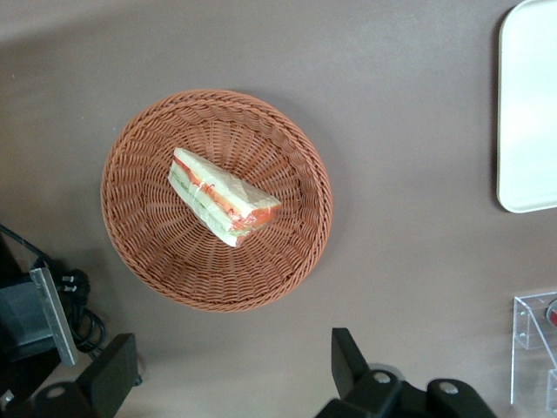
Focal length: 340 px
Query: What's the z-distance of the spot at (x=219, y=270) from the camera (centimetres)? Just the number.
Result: 50
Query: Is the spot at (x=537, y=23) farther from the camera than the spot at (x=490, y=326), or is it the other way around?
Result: spot at (x=490, y=326)
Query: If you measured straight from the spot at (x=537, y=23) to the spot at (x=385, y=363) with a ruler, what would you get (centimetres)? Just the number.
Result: 52
